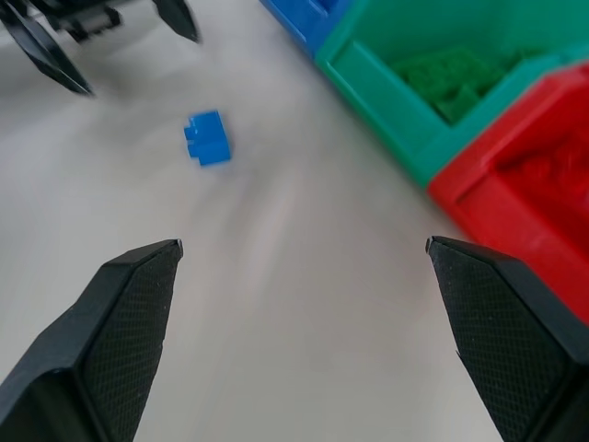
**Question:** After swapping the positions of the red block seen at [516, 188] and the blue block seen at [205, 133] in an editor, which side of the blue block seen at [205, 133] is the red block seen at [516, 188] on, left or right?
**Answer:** left

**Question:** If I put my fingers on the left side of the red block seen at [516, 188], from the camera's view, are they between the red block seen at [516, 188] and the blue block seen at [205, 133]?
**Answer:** yes

